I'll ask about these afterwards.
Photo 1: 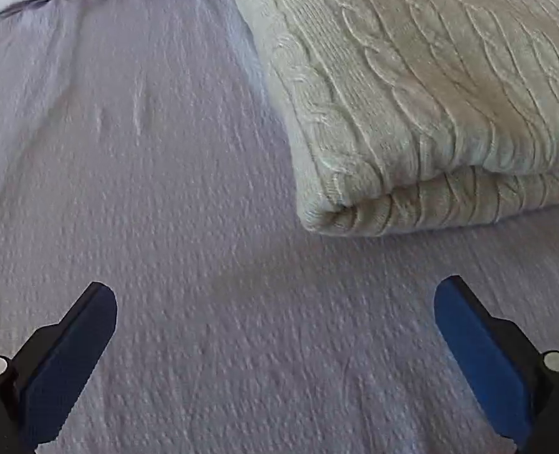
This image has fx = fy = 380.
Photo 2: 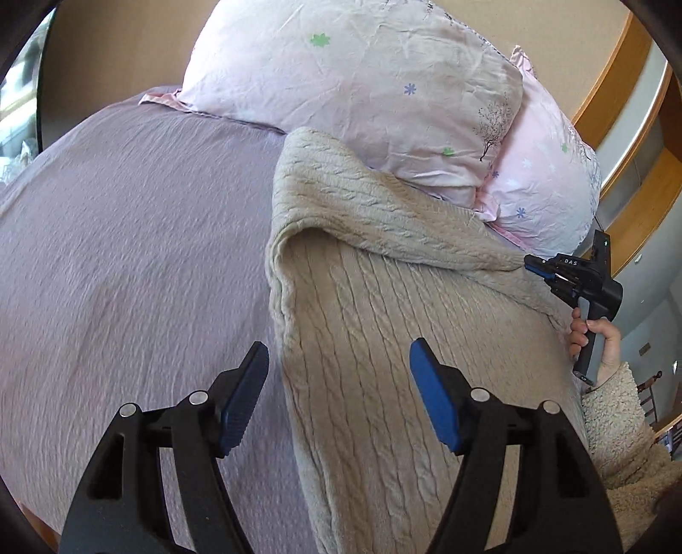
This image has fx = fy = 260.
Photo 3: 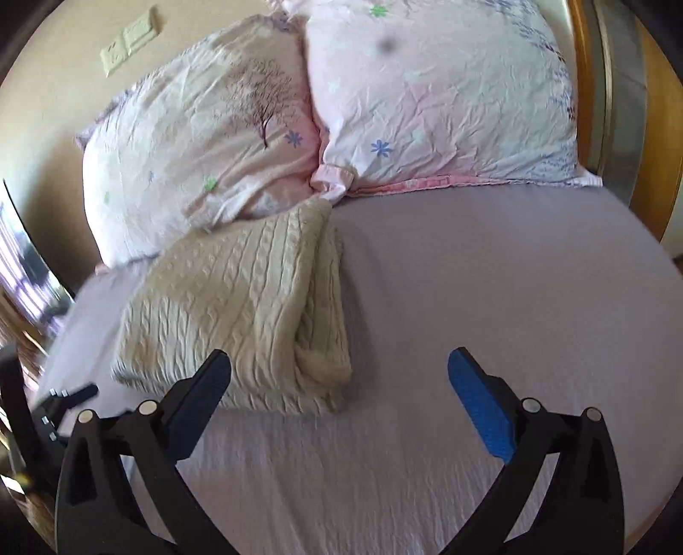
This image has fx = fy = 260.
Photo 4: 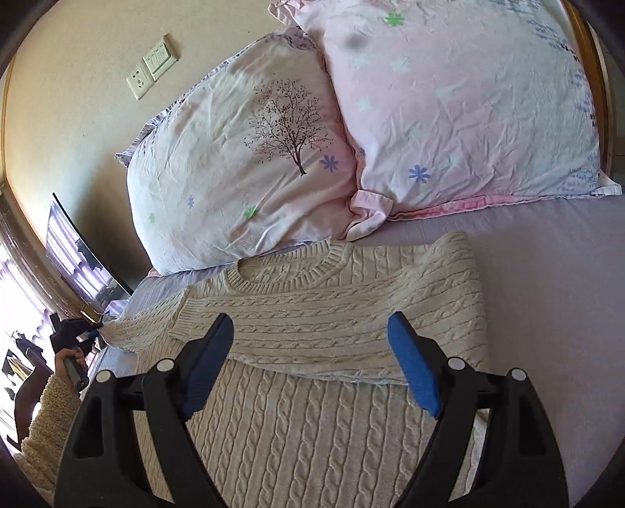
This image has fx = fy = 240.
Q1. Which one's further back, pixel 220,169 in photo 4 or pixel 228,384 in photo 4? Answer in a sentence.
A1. The farther one is pixel 220,169 in photo 4.

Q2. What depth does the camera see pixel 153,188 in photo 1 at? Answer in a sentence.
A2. It's 150 millimeters away.

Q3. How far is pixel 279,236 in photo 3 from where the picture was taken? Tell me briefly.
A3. Somewhere near 215 millimeters.

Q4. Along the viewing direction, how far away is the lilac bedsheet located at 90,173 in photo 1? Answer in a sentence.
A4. That's 154 millimeters.

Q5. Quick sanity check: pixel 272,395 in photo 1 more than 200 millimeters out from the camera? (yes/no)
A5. no

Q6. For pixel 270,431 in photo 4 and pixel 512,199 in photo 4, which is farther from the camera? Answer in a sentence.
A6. I think pixel 512,199 in photo 4.

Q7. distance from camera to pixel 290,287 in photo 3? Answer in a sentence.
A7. The camera is 171 millimeters from pixel 290,287 in photo 3.

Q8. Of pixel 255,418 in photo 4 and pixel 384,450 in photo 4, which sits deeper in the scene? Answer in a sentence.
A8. The farther one is pixel 255,418 in photo 4.

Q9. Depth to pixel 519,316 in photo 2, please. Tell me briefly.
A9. About 286 millimeters.

